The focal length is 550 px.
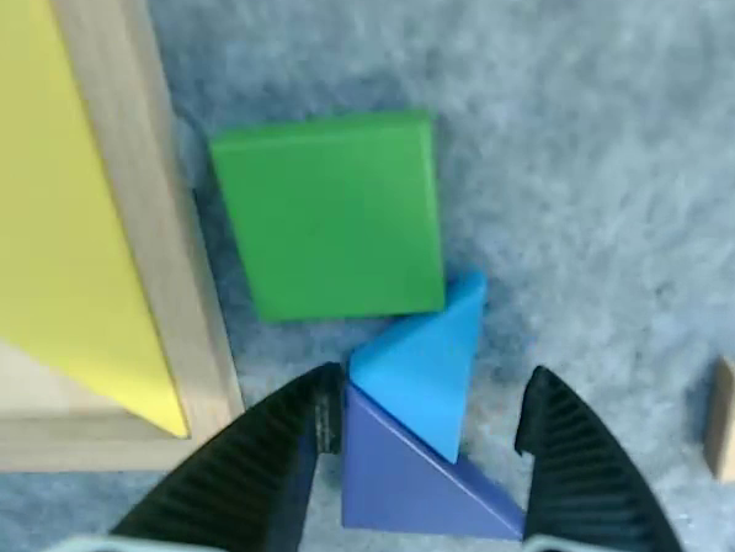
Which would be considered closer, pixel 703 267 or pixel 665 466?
pixel 703 267

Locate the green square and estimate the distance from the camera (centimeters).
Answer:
[329,217], 9.3 centimeters

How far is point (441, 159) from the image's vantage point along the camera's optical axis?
98 millimetres

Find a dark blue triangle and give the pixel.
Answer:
[414, 487]

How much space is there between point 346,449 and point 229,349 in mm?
34

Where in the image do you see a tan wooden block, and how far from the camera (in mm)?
(733, 418), 117 mm

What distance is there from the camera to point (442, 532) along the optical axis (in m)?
0.136

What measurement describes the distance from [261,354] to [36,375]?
50 millimetres

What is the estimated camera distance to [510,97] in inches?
3.62

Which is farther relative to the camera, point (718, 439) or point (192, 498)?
point (718, 439)

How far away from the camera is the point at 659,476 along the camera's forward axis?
0.140 metres

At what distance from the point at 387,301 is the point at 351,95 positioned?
0.119ft

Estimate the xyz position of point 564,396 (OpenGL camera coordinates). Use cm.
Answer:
(3.8, -2.3, -10.6)

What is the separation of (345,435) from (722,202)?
0.286 feet

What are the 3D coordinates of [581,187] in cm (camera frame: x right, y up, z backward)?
(3.9, 1.6, -10.0)

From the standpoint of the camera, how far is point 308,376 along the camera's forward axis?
0.369 feet

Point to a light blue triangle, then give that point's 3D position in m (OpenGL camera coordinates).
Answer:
(420, 357), at (0.011, -0.016, -0.111)

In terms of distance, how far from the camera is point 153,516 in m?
0.079

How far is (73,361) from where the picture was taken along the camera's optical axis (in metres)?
0.111

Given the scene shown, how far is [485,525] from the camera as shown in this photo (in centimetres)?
13.5

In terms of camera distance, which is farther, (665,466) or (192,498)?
(665,466)
